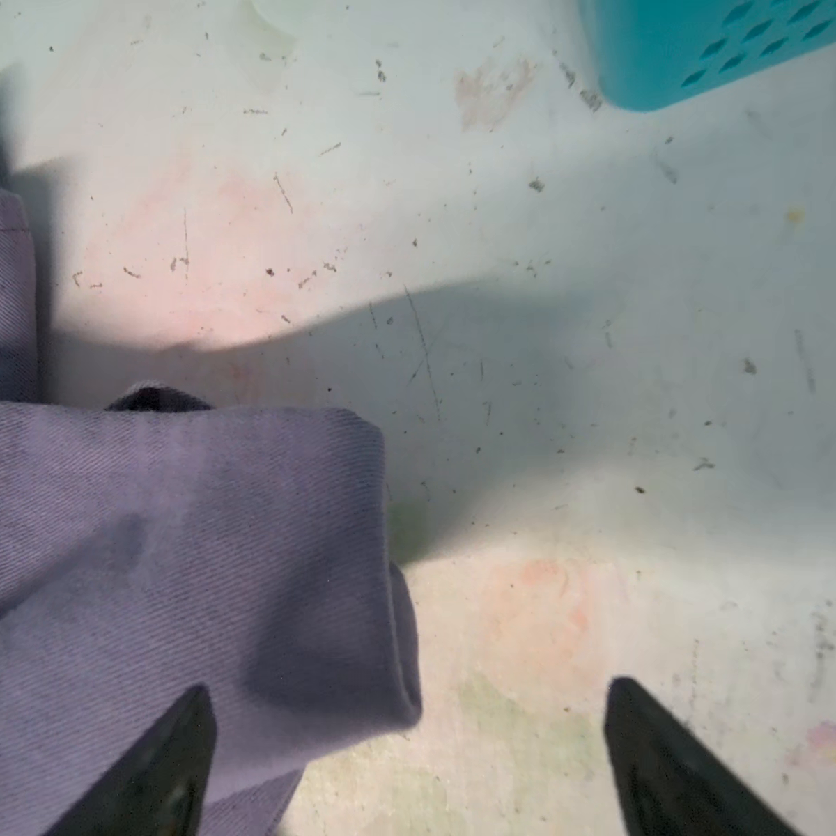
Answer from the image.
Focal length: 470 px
How much should the claw move across and up or down to aim at the basket at pixel (669, 47) (m)?
0.072 m right and 0.117 m up
find the forward offset of the basket at pixel (669, 47) from the fingertips along the gripper's pointing direction
Measure in m.
roughly 0.094 m
